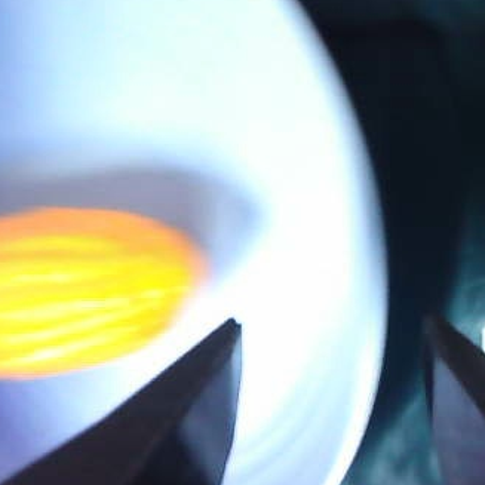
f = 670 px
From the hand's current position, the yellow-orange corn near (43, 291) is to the left.
